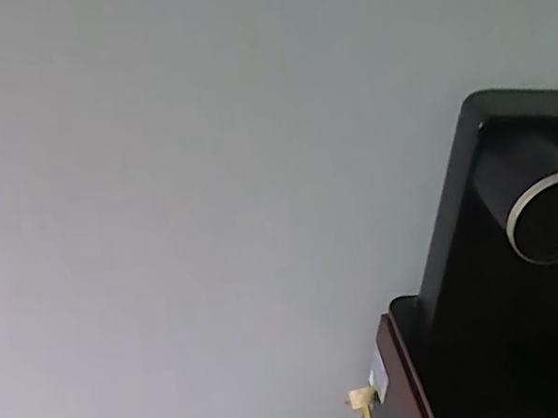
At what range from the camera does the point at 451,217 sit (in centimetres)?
65.1

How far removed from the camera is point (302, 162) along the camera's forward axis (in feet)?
1.721

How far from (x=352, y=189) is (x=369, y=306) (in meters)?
0.254

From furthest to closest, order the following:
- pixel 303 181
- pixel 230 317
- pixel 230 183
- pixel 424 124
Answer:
pixel 230 317 → pixel 424 124 → pixel 303 181 → pixel 230 183

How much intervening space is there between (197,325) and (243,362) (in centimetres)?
12.4

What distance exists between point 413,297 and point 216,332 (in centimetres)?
27.3

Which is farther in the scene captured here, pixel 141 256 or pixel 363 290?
pixel 363 290

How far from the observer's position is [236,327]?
0.742 m

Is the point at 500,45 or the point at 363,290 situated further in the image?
the point at 363,290

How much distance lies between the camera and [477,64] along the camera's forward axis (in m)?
0.609

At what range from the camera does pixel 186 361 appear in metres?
0.754

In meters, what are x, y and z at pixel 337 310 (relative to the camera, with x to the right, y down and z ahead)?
(0.080, 0.137, 0.801)

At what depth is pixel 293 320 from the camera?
77.6 centimetres

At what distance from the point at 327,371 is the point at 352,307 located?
0.139 metres

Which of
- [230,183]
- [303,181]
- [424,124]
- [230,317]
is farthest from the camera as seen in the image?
[230,317]

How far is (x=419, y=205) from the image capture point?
2.344ft

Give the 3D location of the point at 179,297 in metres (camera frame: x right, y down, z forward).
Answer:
(-0.108, 0.096, 0.655)

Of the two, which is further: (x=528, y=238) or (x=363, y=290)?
(x=363, y=290)

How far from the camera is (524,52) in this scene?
0.637m

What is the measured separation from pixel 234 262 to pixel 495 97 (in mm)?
332

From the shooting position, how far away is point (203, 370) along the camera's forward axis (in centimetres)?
77.9

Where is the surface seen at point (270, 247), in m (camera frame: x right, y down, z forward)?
(-0.009, 0.041, 0.640)

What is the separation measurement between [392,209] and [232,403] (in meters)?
0.374
